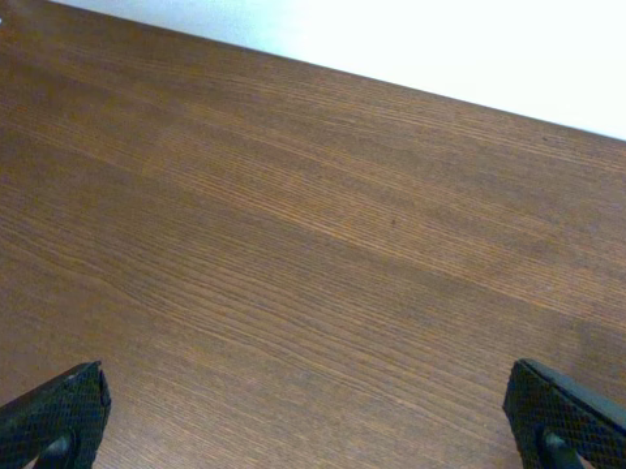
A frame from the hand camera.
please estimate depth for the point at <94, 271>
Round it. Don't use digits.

thirty-six centimetres

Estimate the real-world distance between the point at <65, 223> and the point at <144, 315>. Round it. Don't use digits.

twelve centimetres

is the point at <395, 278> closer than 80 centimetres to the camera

yes

